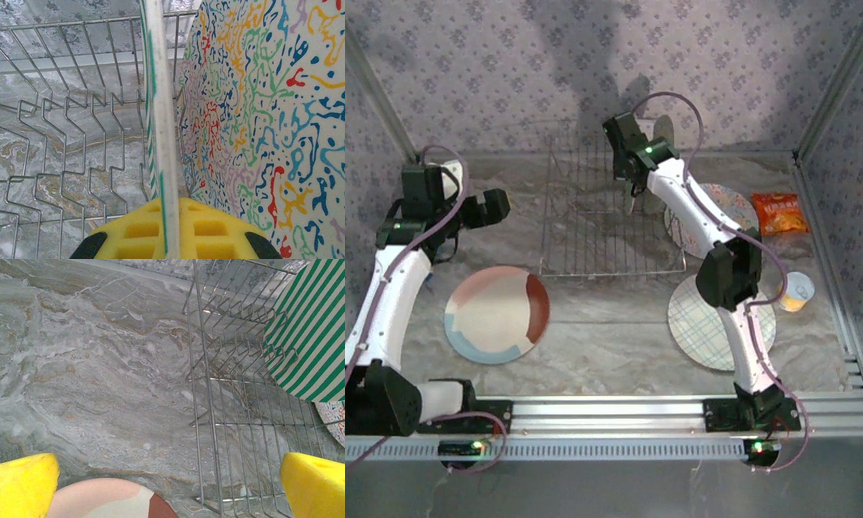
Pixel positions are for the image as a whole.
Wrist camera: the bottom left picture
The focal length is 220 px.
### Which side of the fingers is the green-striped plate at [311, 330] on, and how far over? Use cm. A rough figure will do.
Something like 24 cm to the right.

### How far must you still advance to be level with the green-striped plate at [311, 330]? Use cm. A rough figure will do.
31 cm more.

